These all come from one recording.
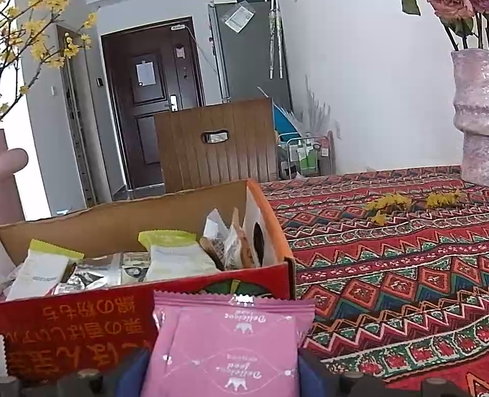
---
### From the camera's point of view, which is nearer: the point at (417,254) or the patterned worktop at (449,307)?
patterned worktop at (449,307)

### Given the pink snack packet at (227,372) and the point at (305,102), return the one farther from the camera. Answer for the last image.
point at (305,102)

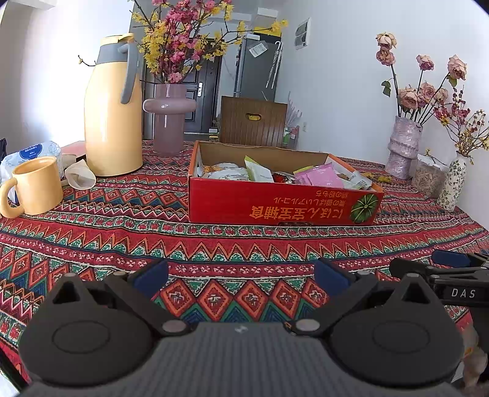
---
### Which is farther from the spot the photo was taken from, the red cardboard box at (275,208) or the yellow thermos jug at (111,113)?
yellow thermos jug

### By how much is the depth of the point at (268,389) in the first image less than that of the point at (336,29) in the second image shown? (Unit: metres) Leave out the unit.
1.169

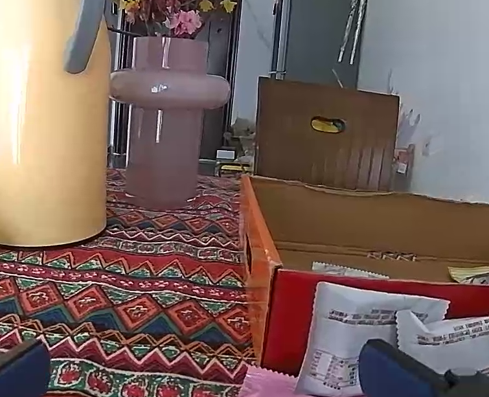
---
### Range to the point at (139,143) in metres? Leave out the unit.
0.554

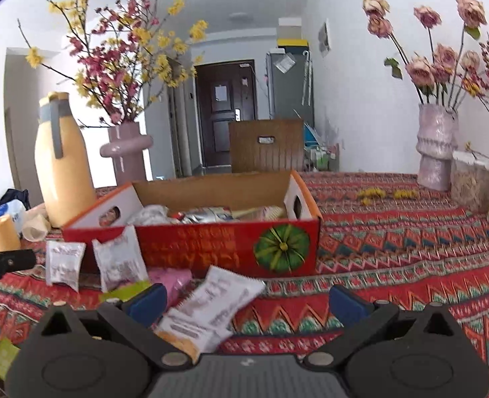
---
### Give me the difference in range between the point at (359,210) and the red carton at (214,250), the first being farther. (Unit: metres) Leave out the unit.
0.176

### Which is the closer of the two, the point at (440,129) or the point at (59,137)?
point at (59,137)

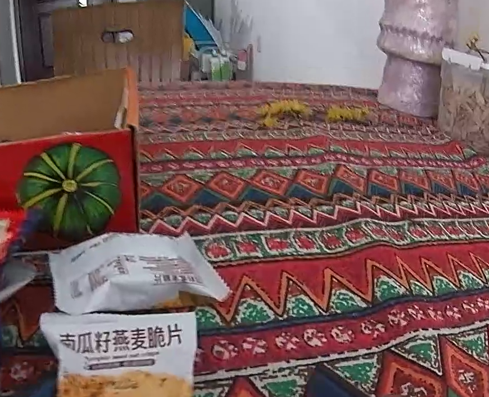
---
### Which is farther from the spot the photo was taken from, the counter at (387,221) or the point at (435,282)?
counter at (387,221)

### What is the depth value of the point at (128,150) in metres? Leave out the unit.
0.214

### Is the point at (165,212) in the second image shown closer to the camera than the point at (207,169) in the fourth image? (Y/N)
Y

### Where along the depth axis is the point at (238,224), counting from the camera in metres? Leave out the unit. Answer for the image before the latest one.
0.240

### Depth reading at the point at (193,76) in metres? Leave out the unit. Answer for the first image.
4.585

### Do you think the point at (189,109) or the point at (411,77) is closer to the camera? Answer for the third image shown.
point at (189,109)

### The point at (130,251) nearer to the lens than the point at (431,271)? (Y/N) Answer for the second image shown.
N

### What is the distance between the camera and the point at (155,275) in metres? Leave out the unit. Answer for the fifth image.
0.183

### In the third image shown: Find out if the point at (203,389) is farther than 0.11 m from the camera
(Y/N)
Y

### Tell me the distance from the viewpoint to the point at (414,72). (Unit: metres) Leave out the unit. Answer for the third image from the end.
2.197

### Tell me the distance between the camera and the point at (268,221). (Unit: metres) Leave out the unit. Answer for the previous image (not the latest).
0.238

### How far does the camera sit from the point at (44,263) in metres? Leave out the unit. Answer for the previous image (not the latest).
0.308

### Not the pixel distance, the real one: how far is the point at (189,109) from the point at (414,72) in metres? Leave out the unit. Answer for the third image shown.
1.949

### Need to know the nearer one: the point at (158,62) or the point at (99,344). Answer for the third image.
point at (99,344)

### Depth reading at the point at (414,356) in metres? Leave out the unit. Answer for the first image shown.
0.204

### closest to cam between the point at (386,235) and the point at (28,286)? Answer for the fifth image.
point at (28,286)

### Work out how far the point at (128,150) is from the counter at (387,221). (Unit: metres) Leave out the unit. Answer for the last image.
0.182

